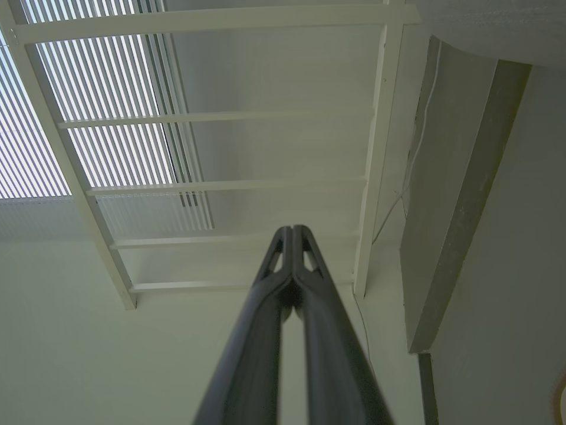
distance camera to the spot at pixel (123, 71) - 73.5 cm
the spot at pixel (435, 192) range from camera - 77.9 cm
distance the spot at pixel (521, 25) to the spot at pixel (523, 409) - 75.0 cm
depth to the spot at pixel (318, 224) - 112.0 cm
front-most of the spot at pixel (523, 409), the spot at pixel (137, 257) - the spot at pixel (523, 409)
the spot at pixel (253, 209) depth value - 109.7 cm
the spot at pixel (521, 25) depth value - 19.4 cm
